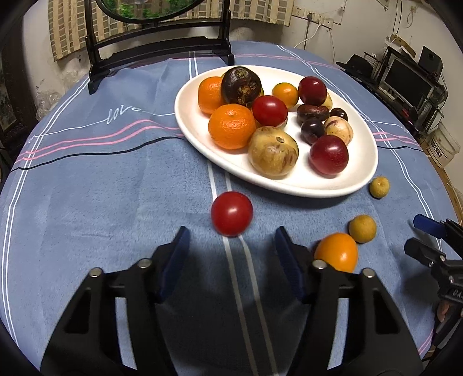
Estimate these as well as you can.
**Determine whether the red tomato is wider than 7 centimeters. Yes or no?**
no

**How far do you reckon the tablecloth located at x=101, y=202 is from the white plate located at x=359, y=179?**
23.8 centimeters

